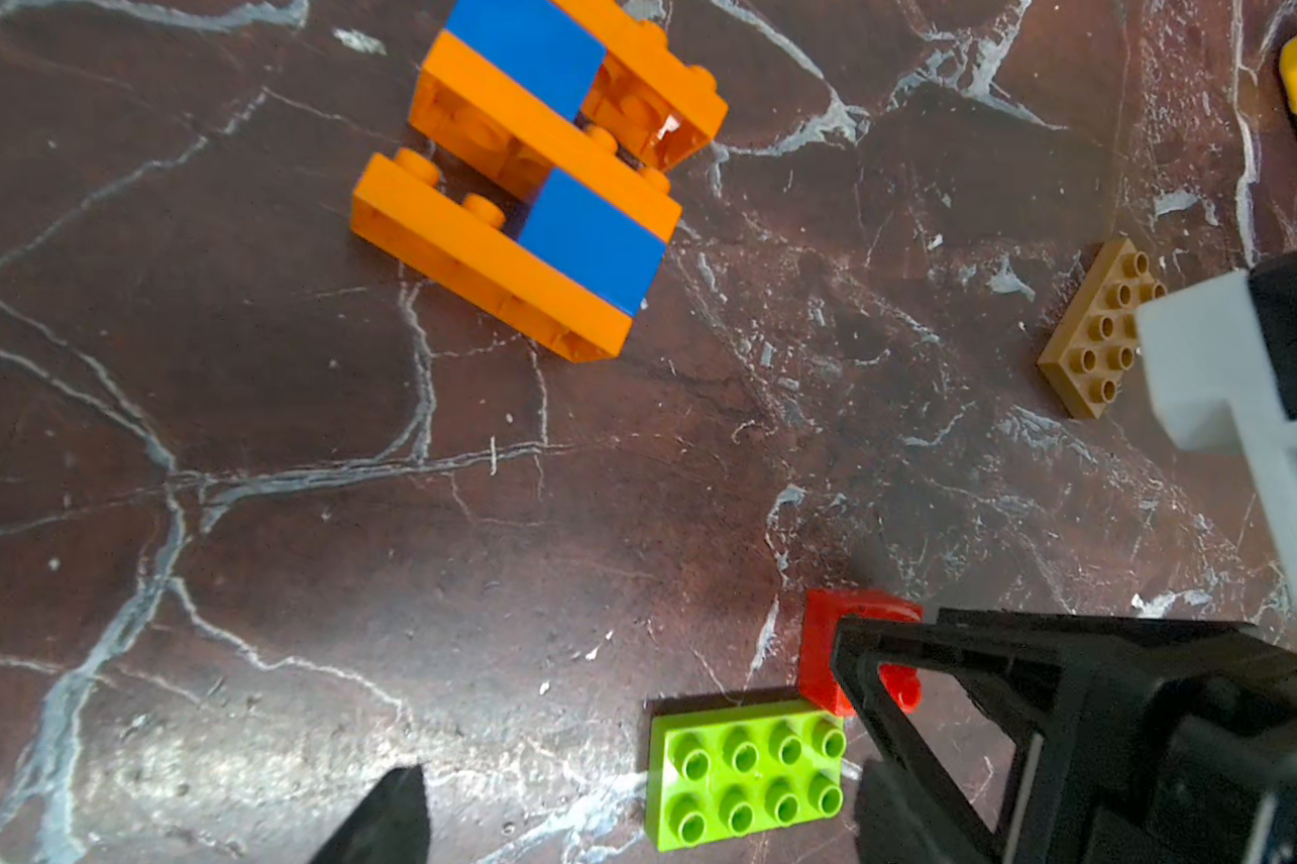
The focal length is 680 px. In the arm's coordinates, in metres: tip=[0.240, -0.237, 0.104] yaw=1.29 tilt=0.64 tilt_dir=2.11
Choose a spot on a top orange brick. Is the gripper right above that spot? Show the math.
Top orange brick: at (658, 105)
Where the gripper would land: (480, 612)
Offset right in the image ≈ 0.037 m
Offset up in the image ≈ 0.118 m
Image right, in the arm's axes = (cos(yaw), sin(yaw)) = (cos(1.29), sin(1.29)) = (0.277, 0.961)
Image up, in the arm's axes = (-sin(yaw), cos(yaw)) = (-0.961, 0.277)
Move = offset right × image right + offset up × image up = 0.037 × (0.277, 0.961) + 0.118 × (-0.961, 0.277) = (-0.103, 0.068) m
Target = tip + move = (0.240, -0.237) + (-0.103, 0.068) = (0.137, -0.169) m
Length of the move = √((-0.103)² + 0.068²) = 0.123 m
Lined up (within 0.02 m)? 0.123 ≥ 0.02, so no
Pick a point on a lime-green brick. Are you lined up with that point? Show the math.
Lime-green brick: at (746, 770)
Where the gripper would land: (480, 612)
Offset right in the image ≈ 0.073 m
Offset up in the image ≈ -0.050 m
Image right, in the arm's axes = (cos(yaw), sin(yaw)) = (cos(1.29), sin(1.29)) = (0.277, 0.961)
Image up, in the arm's axes = (-sin(yaw), cos(yaw)) = (-0.961, 0.277)
Move = offset right × image right + offset up × image up = 0.073 × (0.277, 0.961) + (-0.050) × (-0.961, 0.277) = (0.068, 0.056) m
Target = tip + move = (0.240, -0.237) + (0.068, 0.056) = (0.308, -0.181) m
Length of the move = √(0.068² + 0.056²) = 0.088 m
Lined up (within 0.02 m)? 0.088 ≥ 0.02, so no
